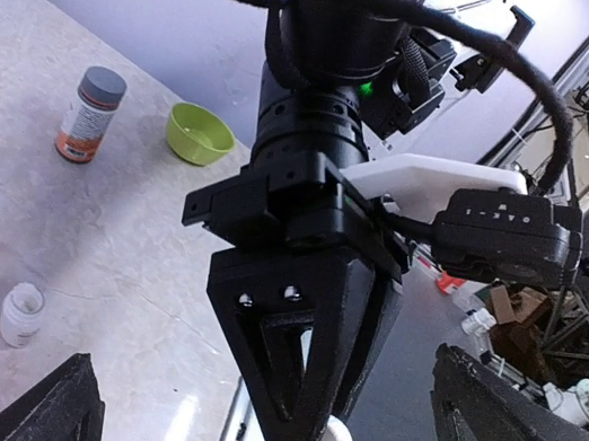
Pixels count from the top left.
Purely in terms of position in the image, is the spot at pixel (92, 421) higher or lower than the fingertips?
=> In the image, the spot at pixel (92, 421) appears lower than the fingertips.
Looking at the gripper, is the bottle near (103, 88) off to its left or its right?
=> I'm going with left.
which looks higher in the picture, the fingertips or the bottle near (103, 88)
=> In the picture, the bottle near (103, 88) appears higher than the fingertips.
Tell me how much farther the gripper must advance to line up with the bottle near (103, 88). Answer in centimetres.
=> Estimated 33.1 centimetres.
